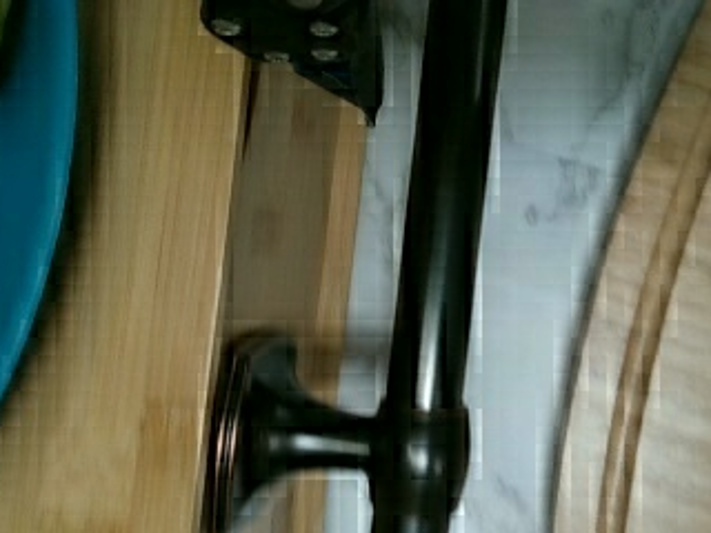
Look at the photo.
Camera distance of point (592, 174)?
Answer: 260 millimeters
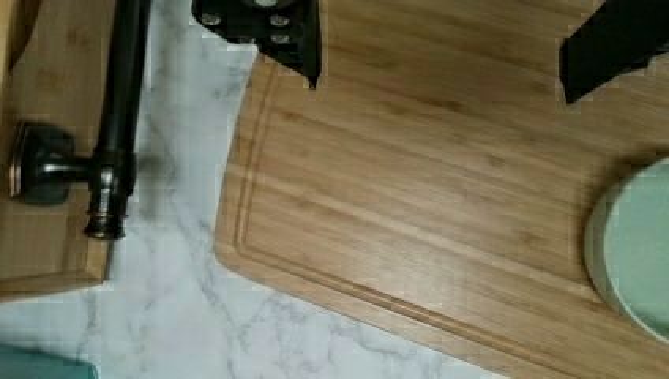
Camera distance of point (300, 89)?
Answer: 367 millimeters
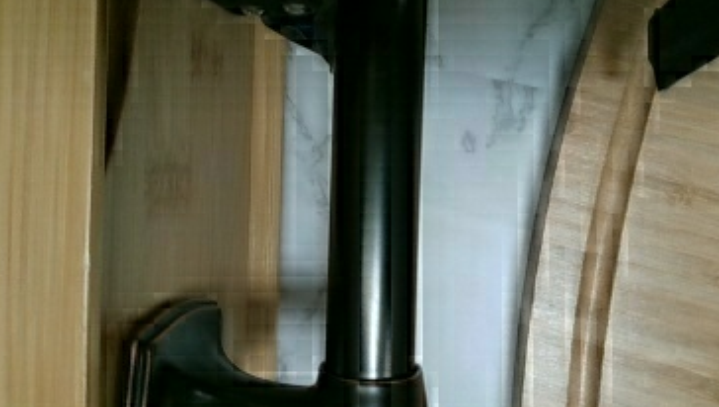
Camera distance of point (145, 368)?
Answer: 129 millimeters
